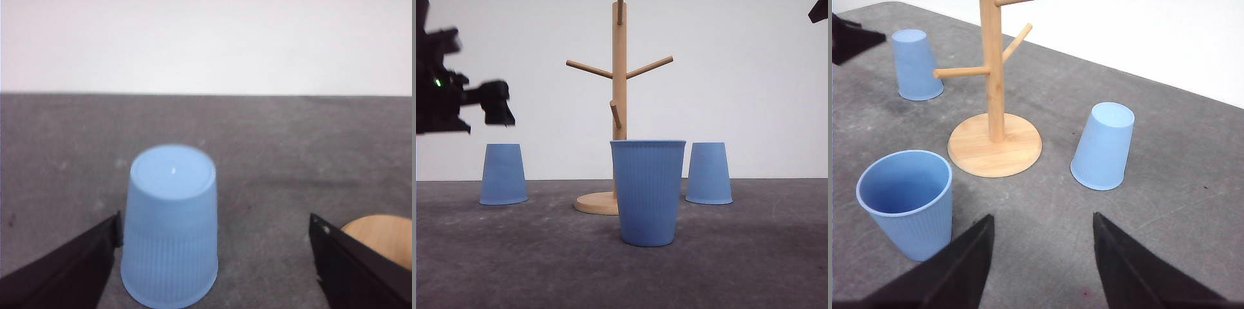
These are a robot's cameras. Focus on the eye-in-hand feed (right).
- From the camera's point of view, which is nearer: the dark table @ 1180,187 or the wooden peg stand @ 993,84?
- The wooden peg stand
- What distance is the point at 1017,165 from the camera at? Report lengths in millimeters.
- About 440 millimeters
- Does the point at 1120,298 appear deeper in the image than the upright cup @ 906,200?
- No
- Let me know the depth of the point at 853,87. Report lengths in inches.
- About 22.5 inches
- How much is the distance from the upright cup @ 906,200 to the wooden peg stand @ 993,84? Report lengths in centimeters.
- About 17.8 centimeters
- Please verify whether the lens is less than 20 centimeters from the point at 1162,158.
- No
